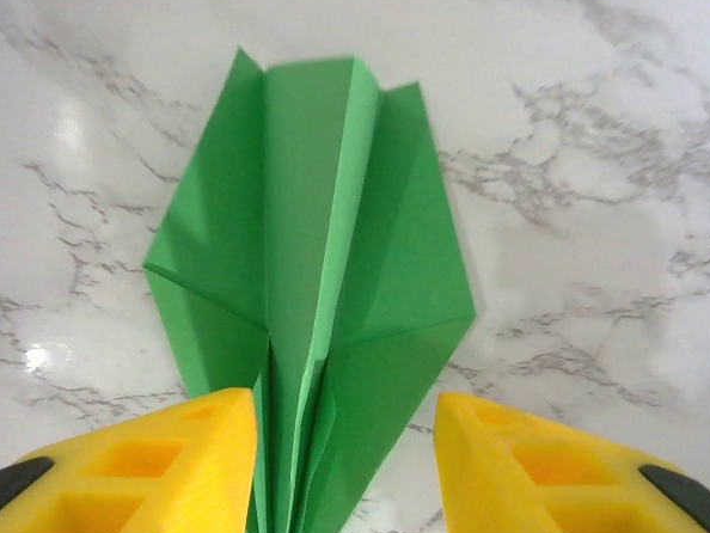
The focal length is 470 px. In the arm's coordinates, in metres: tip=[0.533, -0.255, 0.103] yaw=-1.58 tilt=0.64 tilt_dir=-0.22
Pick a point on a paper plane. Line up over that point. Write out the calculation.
Paper plane: at (320, 249)
Spot straight below the gripper: (318, 377)
Offset right in the picture ≈ -0.001 m
Offset up in the picture ≈ 0.041 m
Picture right, in the arm's axes = (cos(yaw), sin(yaw)) = (cos(-1.58), sin(-1.58)) = (-0.009, -1.000)
Picture up, in the arm's axes = (-sin(yaw), cos(yaw)) = (1.000, -0.009)
Move = offset right * picture right + offset up * picture up = -0.001 * (-0.009, -1.000) + 0.041 * (1.000, -0.009) = (0.041, 0.001) m
Target = tip + move = (0.533, -0.255) + (0.041, 0.001) = (0.574, -0.254) m
Length of the move = sqrt(0.041^2 + 0.001^2) = 0.041 m
Already lined up (within 0.02 m)? 0.041 >= 0.02, so no
